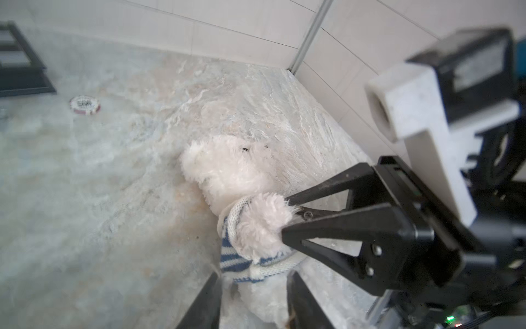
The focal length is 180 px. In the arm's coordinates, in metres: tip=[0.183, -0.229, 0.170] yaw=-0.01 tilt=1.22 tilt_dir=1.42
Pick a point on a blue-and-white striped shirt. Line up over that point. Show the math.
Blue-and-white striped shirt: pixel (236, 257)
Spot straight below the gripper: (200, 320)
Gap right in the image: about 0.012 m
Gap up in the image: about 0.035 m
Image right, in the arm's axes = (cos(yaw), sin(yaw)) = (cos(-0.01), sin(-0.01)) = (1.000, -0.010)
Image up, in the arm's axes = (-sin(yaw), cos(yaw)) = (0.010, 1.000)
Move = gap right * image right + gap up * image up = 0.012 * (1.000, -0.010) + 0.035 * (0.010, 1.000) = (0.012, 0.035) m
Goal = tip + move = (0.183, -0.229) + (0.012, 0.035) = (0.195, -0.194) m
Length of the move = sqrt(0.012^2 + 0.035^2) = 0.037 m
Lined up to begin with (within 0.02 m)? 0.037 >= 0.02, so no
